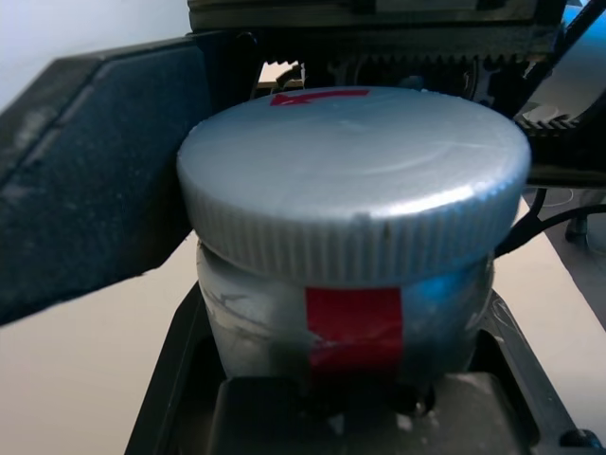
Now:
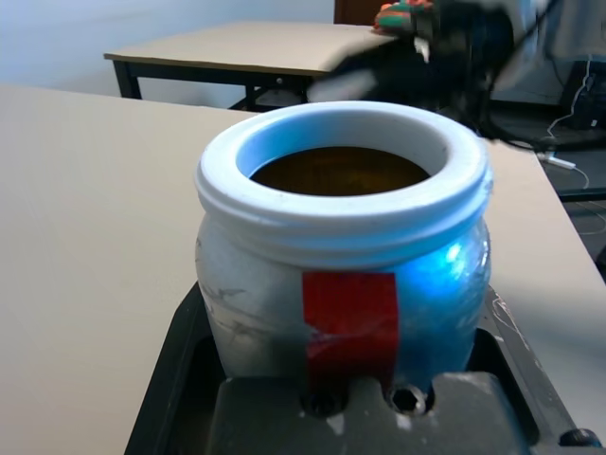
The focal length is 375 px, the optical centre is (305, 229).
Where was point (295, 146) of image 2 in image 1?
moved
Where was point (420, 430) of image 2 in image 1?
on the gripper
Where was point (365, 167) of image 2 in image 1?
moved
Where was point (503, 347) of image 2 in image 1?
on the gripper
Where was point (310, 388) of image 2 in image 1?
on the gripper
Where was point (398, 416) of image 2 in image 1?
on the gripper
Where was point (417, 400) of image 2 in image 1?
on the gripper
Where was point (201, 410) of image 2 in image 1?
on the gripper
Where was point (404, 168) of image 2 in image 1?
moved
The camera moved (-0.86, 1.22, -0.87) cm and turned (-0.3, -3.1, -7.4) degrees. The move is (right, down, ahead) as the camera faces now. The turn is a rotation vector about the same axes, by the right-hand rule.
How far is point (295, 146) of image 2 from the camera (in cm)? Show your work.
Match in image 1: it moved, so can't triangulate
Depth ≈ 9.0 cm
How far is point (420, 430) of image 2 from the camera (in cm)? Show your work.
Match in image 1: it moves with the camera, so can't triangulate
Depth ≈ 5.5 cm
